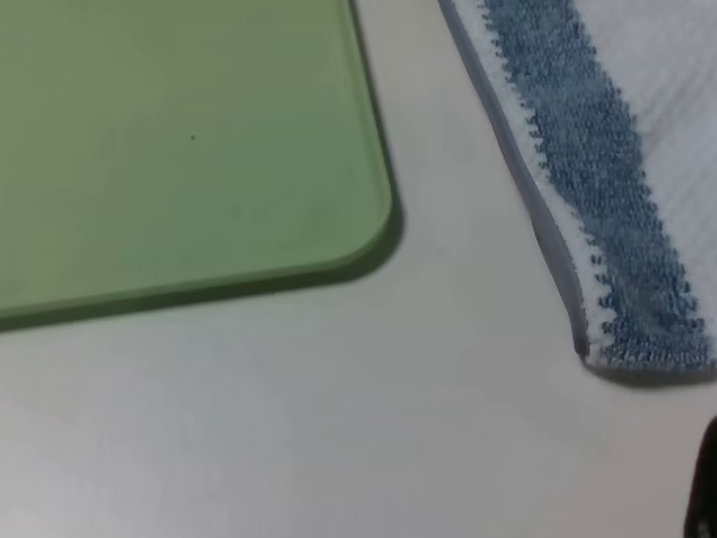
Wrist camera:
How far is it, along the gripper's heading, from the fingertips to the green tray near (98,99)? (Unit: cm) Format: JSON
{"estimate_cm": 36.1}
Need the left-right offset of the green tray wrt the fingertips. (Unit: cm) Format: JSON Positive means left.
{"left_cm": 9.2}
